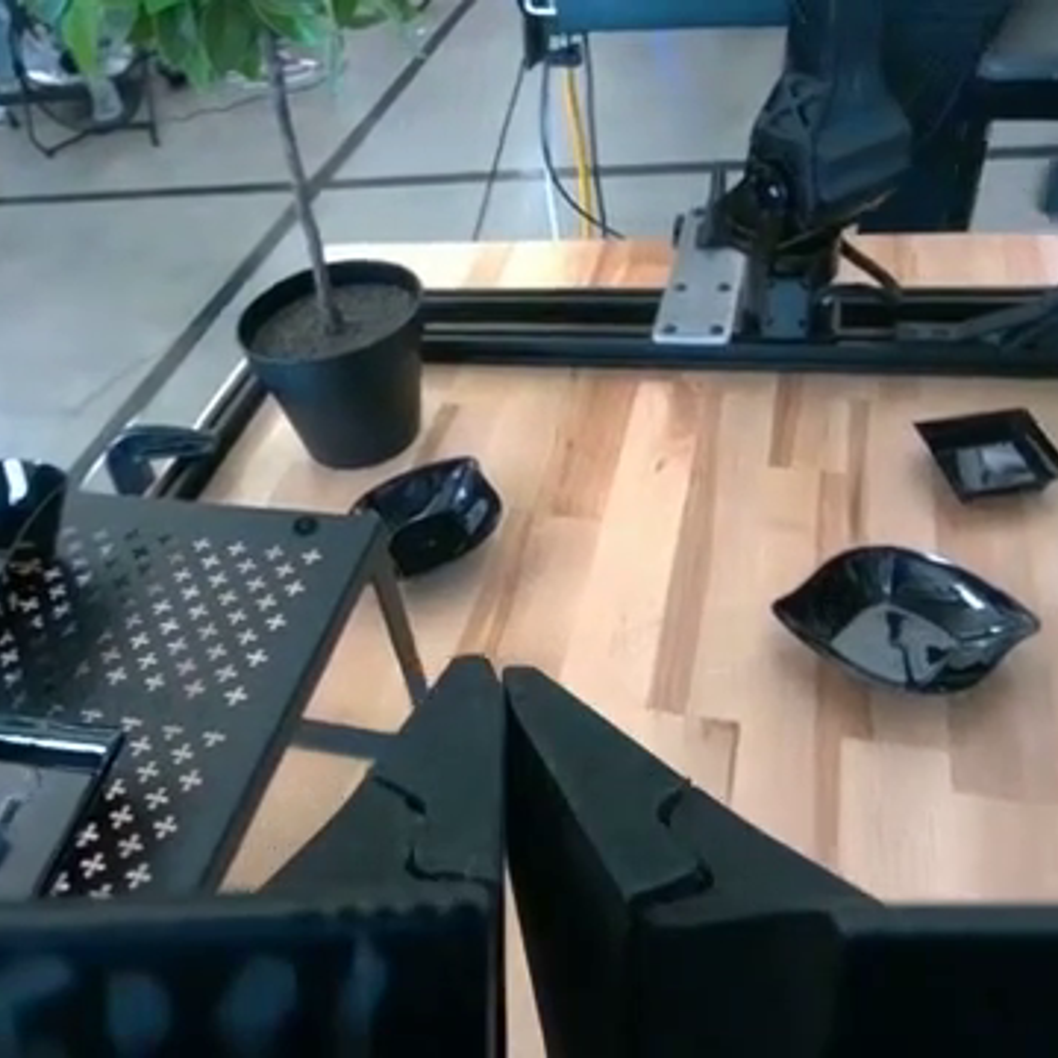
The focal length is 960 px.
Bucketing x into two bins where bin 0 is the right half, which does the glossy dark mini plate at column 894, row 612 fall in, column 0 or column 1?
column 0
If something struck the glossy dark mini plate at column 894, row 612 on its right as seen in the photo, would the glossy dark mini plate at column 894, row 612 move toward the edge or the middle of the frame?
the middle
